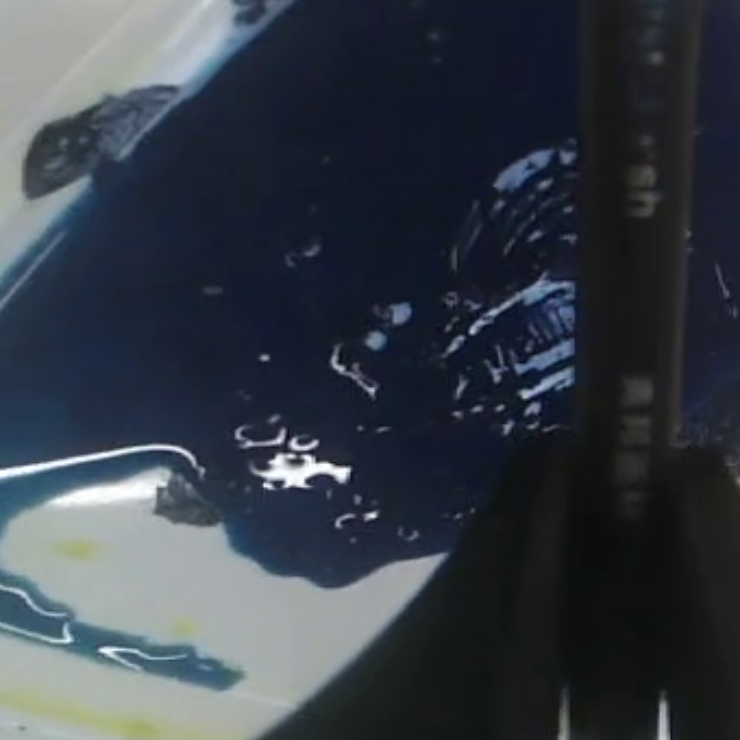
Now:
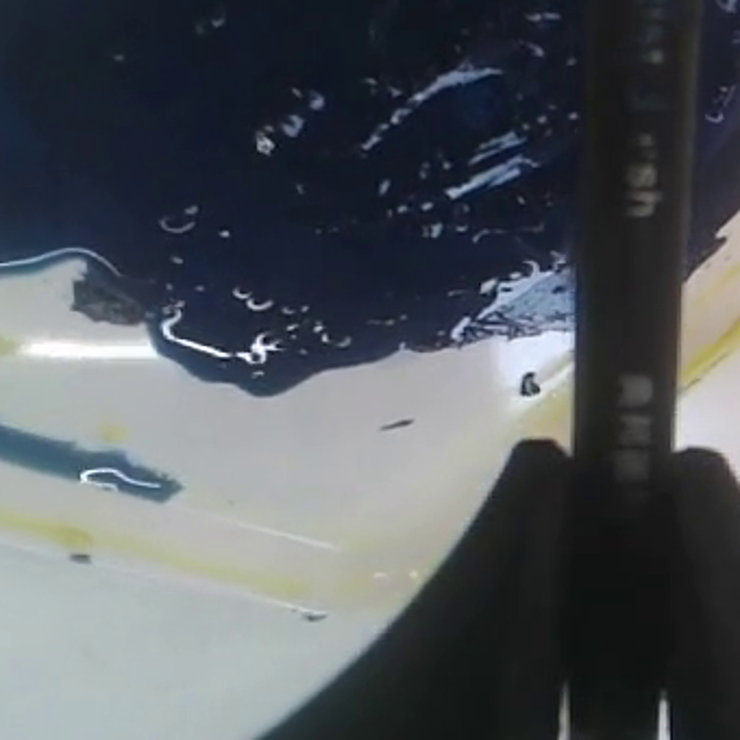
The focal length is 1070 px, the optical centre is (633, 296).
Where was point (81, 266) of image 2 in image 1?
[165, 472]
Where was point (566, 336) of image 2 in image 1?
hidden
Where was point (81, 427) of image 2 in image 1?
[155, 623]
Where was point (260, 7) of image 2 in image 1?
[349, 238]
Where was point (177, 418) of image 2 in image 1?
[246, 612]
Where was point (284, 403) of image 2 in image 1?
[352, 594]
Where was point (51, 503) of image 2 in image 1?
[121, 698]
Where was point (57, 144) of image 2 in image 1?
[152, 365]
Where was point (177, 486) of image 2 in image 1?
[241, 675]
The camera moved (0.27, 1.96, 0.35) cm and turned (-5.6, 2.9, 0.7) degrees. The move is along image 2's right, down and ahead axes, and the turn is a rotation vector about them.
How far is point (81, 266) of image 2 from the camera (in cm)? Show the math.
In image 1: (165, 472)
Lens distortion: small
With the camera's turn undone = (165, 472) rotated by (5.6, -2.9, -0.7) degrees = (106, 375)
Disparity in y = 375 - 266 = 109 px
Pixels from centre = 375 - 296 = 79 px
Depth = (focal length * move down - pixels from centre * move ahead) / disparity = (1070 * 1.96 - 79 * 0.35) / 109 = (2097.2 - 27.65) / 109 = 2069.55 / 109 = 19.0 cm
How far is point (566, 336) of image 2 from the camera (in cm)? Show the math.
In image 1: hidden, so can't triangulate
Depth by eye ≈ 25.3 cm
